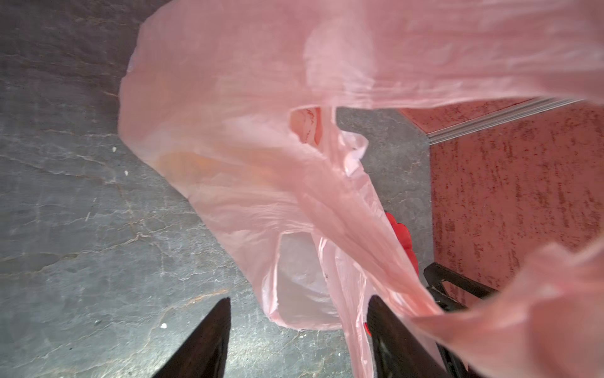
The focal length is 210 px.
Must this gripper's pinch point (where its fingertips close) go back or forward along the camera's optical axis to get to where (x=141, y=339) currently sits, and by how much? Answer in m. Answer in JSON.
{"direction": "forward", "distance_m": 0.156}

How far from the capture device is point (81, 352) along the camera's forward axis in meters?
0.221

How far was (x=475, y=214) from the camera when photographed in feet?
2.381

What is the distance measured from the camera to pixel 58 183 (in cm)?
22.7

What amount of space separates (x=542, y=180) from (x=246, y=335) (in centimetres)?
87.2

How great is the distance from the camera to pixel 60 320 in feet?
0.706

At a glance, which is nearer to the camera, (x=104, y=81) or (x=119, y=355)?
(x=119, y=355)

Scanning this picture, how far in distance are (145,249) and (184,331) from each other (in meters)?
0.112

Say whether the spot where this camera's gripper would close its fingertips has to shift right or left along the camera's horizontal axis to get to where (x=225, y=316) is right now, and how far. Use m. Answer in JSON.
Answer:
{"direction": "left", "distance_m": 0.029}

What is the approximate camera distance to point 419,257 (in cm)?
66.8

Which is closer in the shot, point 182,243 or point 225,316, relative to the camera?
point 225,316

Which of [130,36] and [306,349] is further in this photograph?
[306,349]

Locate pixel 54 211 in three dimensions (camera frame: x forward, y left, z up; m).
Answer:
(0.223, 0.258, -0.024)

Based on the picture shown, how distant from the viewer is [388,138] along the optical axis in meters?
0.656

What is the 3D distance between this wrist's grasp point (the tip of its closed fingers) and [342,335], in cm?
42.1

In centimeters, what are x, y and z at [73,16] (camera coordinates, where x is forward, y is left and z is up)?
(25.4, 27.0, 19.1)

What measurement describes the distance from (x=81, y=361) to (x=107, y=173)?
187mm

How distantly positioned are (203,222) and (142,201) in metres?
0.078

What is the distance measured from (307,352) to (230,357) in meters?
0.146

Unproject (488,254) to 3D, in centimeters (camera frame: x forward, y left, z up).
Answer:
(67.6, -60.3, -20.1)

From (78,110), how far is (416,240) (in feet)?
2.593

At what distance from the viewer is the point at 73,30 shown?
252 millimetres

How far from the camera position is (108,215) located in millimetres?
248

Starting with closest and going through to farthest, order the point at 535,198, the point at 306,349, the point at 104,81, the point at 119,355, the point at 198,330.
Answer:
the point at 198,330 → the point at 119,355 → the point at 104,81 → the point at 306,349 → the point at 535,198

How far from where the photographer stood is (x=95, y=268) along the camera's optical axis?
235 mm

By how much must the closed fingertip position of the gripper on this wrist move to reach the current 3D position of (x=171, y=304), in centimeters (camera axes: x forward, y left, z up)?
(17.8, 16.4, -8.9)

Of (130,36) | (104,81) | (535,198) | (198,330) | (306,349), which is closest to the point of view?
(198,330)
